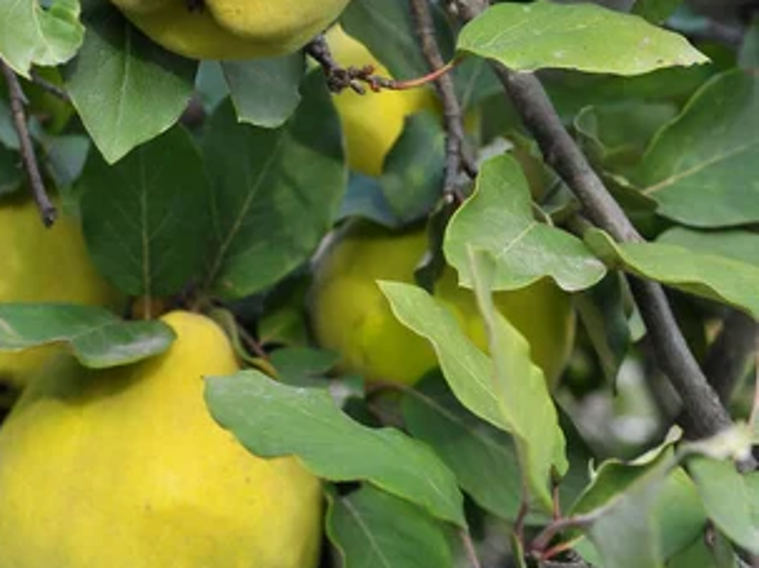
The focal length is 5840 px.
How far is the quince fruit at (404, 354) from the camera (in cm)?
149.7
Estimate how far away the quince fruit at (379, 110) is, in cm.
157.8
